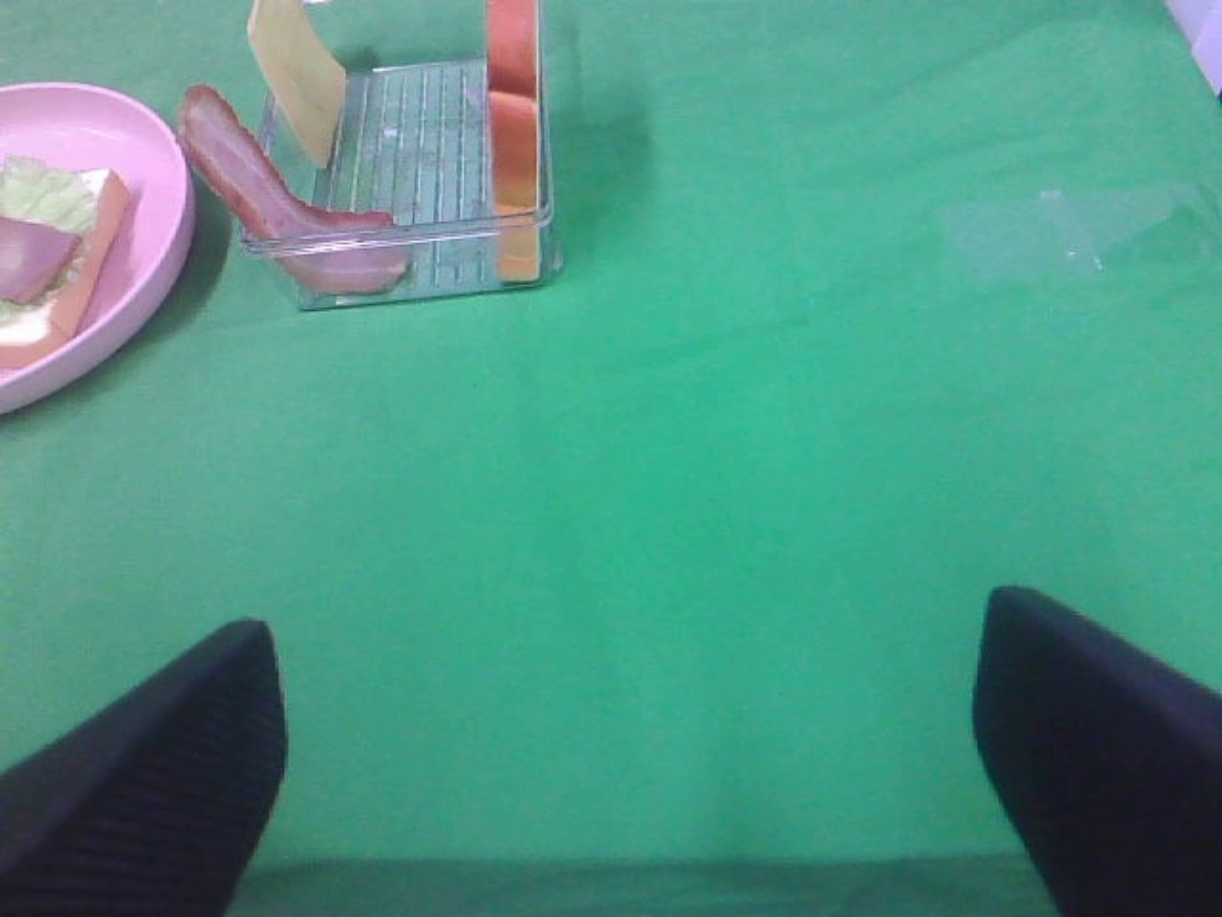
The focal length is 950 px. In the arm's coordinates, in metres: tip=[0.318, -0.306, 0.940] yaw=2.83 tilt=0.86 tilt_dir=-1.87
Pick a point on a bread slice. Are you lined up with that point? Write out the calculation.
Bread slice: at (44, 325)
Going straight down, the gripper lands at: (603, 834)
Error right in the image ≈ -0.239 m
Error up in the image ≈ 0.203 m
Image right, in the arm's axes = (cos(yaw), sin(yaw)) = (cos(2.83), sin(2.83)) = (-0.952, 0.307)
Image up, in the arm's axes = (-sin(yaw), cos(yaw)) = (-0.307, -0.952)
Move = error right · image right + error up · image up = -0.239 · (-0.952, 0.307) + 0.203 · (-0.307, -0.952) = (0.165, -0.267) m
New position = tip + move = (0.318, -0.306) + (0.165, -0.267) = (0.483, -0.573) m
Length of the move = √(0.165² + (-0.267)²) = 0.314 m
Lined up (within 0.02 m)? 0.314 ≥ 0.02, so no
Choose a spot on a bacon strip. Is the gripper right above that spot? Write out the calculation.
Bacon strip: at (226, 153)
Going straight down, the gripper lands at: (603, 834)
Error right in the image ≈ -0.154 m
Error up in the image ≈ 0.252 m
Image right, in the arm's axes = (cos(yaw), sin(yaw)) = (cos(2.83), sin(2.83)) = (-0.952, 0.307)
Image up, in the arm's axes = (-sin(yaw), cos(yaw)) = (-0.307, -0.952)
Move = error right · image right + error up · image up = -0.154 · (-0.952, 0.307) + 0.252 · (-0.307, -0.952) = (0.069, -0.287) m
New position = tip + move = (0.318, -0.306) + (0.069, -0.287) = (0.387, -0.593) m
Length of the move = √(0.069² + (-0.287)²) = 0.295 m
Lined up (within 0.02 m)? 0.295 ≥ 0.02, so no
